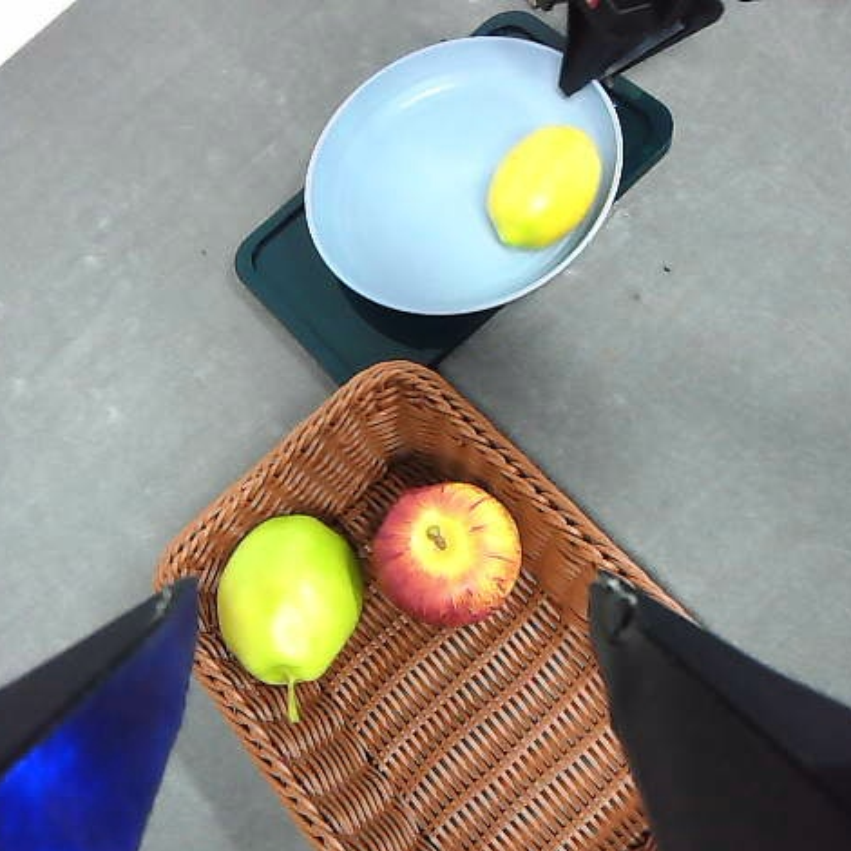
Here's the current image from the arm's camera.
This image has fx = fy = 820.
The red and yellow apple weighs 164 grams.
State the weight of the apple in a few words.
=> 164 grams
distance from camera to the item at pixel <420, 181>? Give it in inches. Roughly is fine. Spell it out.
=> Twenty-two inches
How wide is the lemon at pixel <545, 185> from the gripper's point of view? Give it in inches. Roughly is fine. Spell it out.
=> Three inches
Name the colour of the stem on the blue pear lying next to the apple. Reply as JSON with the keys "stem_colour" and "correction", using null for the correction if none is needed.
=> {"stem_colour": "green", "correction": "The pear is green, not blue."}
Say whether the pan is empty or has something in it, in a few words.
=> It has something in it
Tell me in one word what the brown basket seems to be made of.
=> Wicker
